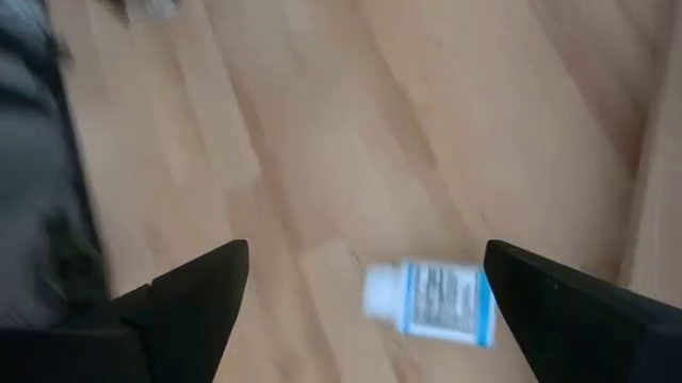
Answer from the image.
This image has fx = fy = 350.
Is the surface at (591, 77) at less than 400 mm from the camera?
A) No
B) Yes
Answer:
B
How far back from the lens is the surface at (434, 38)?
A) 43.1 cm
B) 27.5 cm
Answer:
B
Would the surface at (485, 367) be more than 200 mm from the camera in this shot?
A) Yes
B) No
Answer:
A
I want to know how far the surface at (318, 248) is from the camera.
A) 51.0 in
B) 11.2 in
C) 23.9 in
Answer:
B
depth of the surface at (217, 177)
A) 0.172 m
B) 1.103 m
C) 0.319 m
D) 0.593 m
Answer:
C
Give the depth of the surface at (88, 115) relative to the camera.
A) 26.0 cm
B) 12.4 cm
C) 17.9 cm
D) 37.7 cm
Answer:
D
